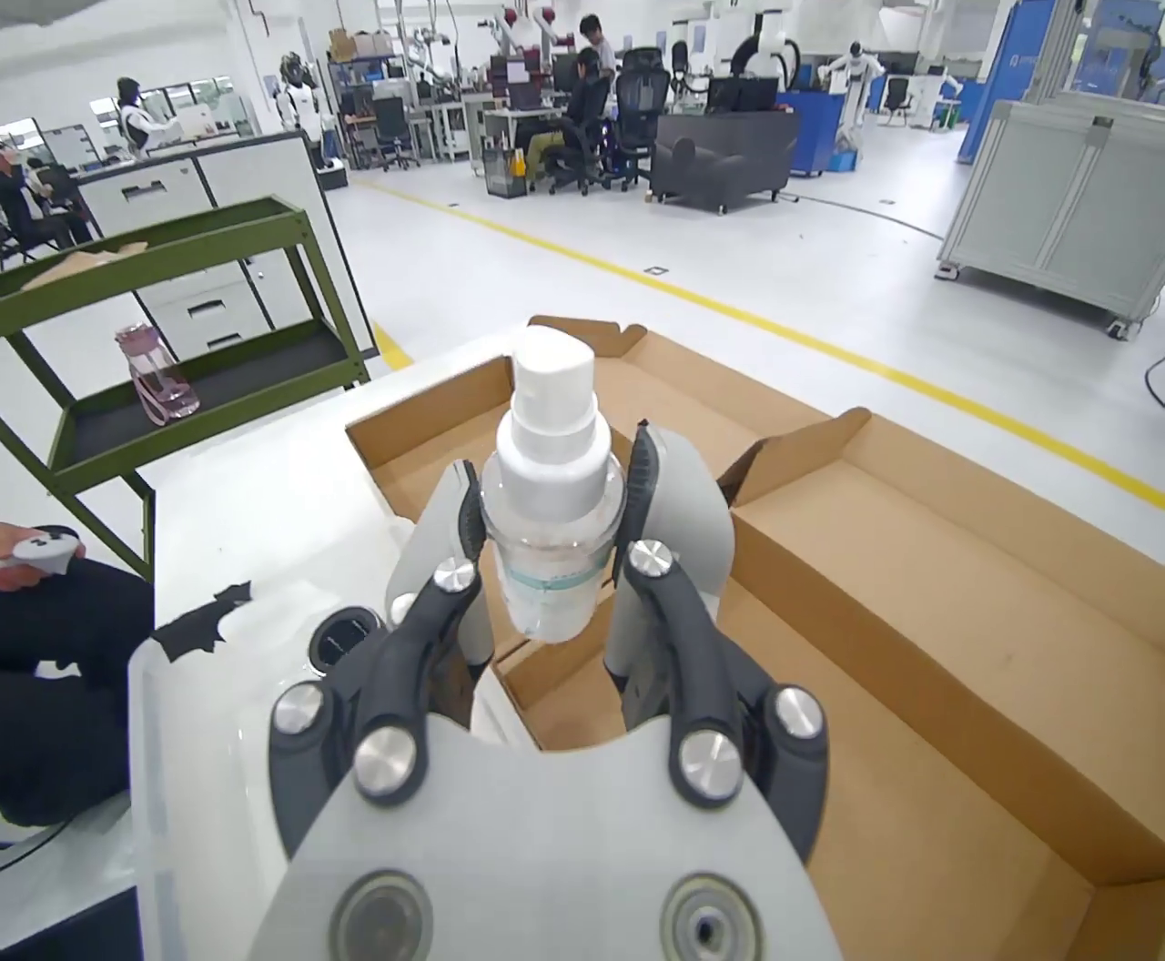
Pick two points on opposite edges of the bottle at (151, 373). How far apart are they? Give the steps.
Physical span ≈ 9.3 cm
Edges: (134, 382), (174, 362)
Apparent span = √((174 - 134)² + (382 - 362)²) = 45 px
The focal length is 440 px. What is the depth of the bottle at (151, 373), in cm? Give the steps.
Depth = focal length · physical span / apparent span = 440 · 9.3 / 45 = 90.9 cm
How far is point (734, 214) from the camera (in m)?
2.987
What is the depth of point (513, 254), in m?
2.697
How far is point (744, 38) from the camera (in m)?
2.534
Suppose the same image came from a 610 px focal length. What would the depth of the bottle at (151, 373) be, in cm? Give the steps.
Depth = focal length · physical span / apparent span = 610 · 9.3 / 45 = 126.1 cm
